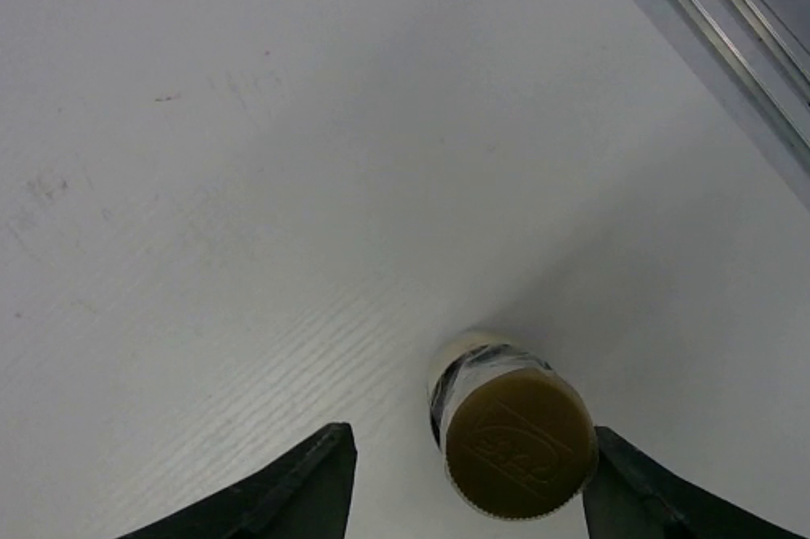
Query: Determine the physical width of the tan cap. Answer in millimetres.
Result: 27
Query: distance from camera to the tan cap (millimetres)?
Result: 116
